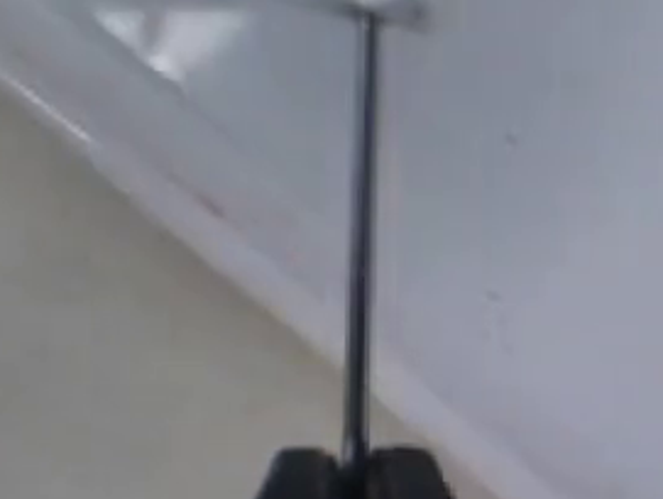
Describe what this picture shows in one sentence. A dark gripper at the bottom edge holds a thin dark rod that reaches up to a blurry crosspiece, in front of a pale bluish-white surface and a beige area separated by a diagonal white edge.
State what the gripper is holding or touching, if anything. A thin, dark rod
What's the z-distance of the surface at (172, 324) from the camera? about 8.9 inches
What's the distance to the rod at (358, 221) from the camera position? about 8.4 inches
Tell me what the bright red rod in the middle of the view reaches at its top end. The rod is dark grey or black, not bright red, and it meets a blurry greyish crosspiece at the top.
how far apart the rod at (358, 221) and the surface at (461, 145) about 0.9 inches
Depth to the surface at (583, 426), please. about 8.0 inches
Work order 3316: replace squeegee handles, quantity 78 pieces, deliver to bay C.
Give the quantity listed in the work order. 78 pieces
